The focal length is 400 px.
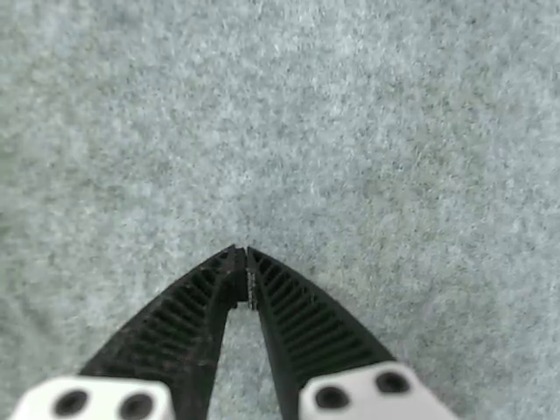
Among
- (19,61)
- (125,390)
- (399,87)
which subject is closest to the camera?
(125,390)

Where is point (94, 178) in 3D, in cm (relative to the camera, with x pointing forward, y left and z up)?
(12.1, 5.5, 0.8)

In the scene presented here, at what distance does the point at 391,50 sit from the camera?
13.6cm

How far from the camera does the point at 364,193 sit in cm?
13.8

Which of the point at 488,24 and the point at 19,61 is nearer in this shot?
the point at 19,61

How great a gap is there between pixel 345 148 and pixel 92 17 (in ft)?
0.28

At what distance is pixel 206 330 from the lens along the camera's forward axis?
94 millimetres

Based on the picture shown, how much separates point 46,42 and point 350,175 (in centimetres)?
10.1

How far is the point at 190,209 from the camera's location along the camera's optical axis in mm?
127

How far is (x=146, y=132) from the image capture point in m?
0.12

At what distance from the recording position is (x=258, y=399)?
0.14 m

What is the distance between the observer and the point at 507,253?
0.494 ft

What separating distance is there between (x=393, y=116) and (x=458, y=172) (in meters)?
0.03

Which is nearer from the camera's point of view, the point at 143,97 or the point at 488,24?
the point at 143,97

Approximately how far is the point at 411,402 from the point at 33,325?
110 millimetres

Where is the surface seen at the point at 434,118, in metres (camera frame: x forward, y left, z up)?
(0.141, -0.056, 0.030)

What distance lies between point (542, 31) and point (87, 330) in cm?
19.0

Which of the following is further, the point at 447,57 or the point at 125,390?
the point at 447,57

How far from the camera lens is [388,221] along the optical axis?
0.459 ft

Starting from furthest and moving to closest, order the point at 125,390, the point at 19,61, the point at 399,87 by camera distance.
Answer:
1. the point at 399,87
2. the point at 19,61
3. the point at 125,390

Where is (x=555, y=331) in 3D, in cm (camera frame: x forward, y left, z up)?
(15.8, -11.1, -5.1)

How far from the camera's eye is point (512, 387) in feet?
0.52

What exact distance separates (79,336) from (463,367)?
136 mm
